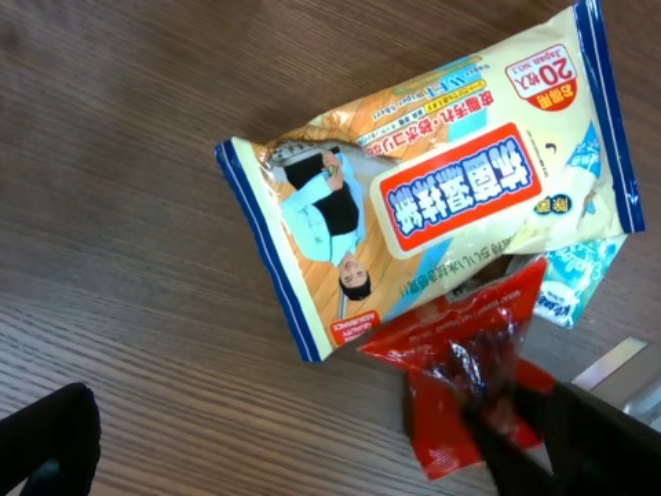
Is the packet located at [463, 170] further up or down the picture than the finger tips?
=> In the picture, the packet located at [463, 170] appears further up.
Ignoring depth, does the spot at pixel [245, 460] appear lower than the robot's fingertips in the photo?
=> Yes.
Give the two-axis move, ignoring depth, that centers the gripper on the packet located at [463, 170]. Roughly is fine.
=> Correction is 8 centimeters to the right and 0 centimeters up.
